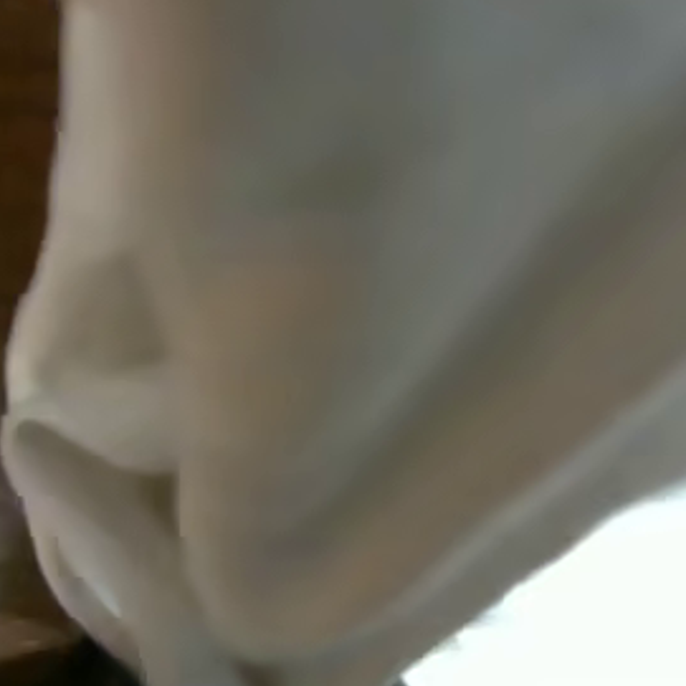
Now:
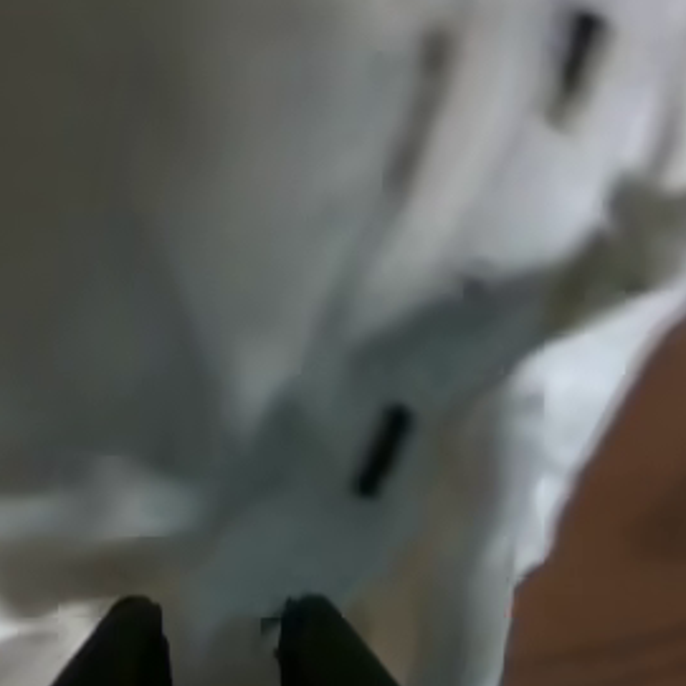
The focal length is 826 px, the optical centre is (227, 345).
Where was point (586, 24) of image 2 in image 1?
out of view
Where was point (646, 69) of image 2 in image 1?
out of view
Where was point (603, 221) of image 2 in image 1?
out of view
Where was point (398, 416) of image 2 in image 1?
out of view
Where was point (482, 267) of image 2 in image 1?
out of view
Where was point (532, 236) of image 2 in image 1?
out of view
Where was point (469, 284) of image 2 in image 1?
out of view
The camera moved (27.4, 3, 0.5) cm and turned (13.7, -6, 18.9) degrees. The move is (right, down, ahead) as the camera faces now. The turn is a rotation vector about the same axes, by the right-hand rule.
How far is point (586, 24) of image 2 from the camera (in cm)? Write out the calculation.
In image 1: out of view, so can't triangulate
Depth ≈ 16.3 cm
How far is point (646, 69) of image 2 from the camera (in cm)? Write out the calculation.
In image 1: out of view, so can't triangulate
Depth ≈ 17.0 cm
